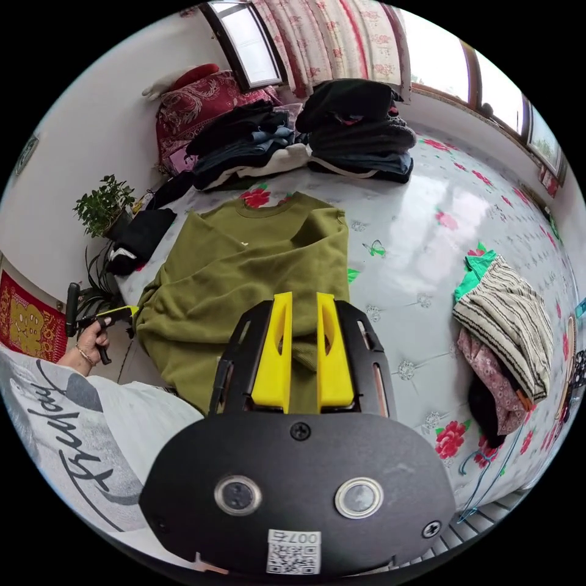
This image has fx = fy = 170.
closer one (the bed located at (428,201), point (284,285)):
point (284,285)
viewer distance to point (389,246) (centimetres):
35.4
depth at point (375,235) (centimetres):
37.2
